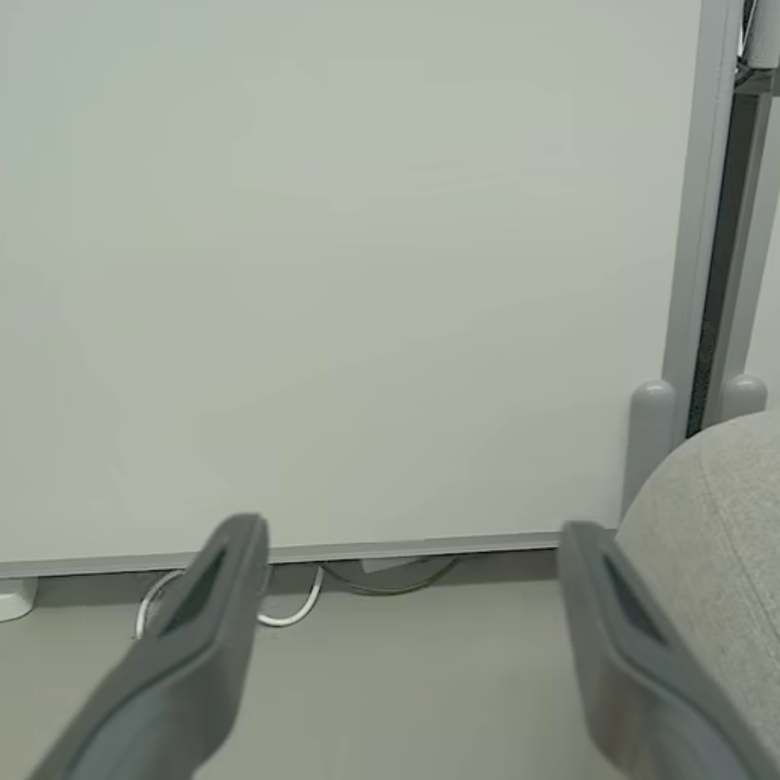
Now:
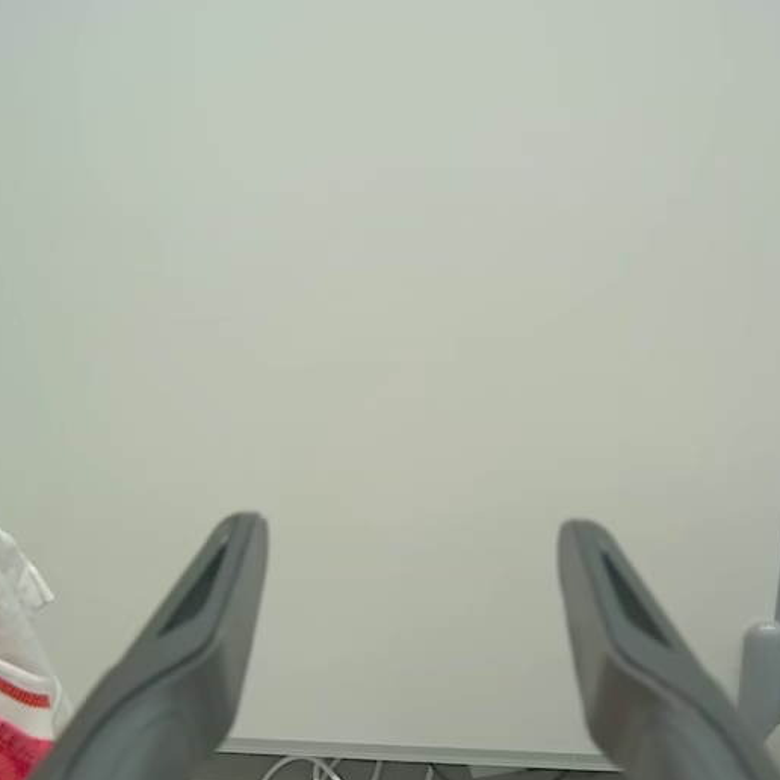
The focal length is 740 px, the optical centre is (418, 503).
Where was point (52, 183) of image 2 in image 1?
out of view
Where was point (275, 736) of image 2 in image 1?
[158, 551]
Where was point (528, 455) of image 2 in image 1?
[385, 202]
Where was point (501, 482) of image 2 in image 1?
[357, 239]
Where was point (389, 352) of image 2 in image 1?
[203, 76]
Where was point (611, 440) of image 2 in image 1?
[479, 177]
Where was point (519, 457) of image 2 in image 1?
[375, 205]
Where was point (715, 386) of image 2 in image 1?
[594, 101]
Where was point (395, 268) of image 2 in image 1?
out of view
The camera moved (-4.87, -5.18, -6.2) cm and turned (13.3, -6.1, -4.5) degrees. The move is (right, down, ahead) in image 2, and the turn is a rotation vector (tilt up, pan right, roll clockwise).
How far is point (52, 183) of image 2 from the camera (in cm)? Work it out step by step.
Same point in image 1: out of view, so can't triangulate
Depth by eye ≈ 64.7 cm
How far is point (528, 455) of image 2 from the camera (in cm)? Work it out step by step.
Same point in image 1: (385, 202)
Lens distortion: small
With the camera's turn undone = (385, 202) rotated by (-13.3, 6.1, 4.5) degrees = (480, 389)
Shift in y = 389 − 455 = -66 px
Pixels from centre = 389 − 503 = -114 px
Depth = (focal length × move down − pixels from centre × move ahead) ÷ shift = (740 × (-5.18) − (-114) × (-6.2)) ÷ (-66) = (-3833.2 − 706.8) ÷ (-66) = -4540 ÷ (-66) = 68.8 cm
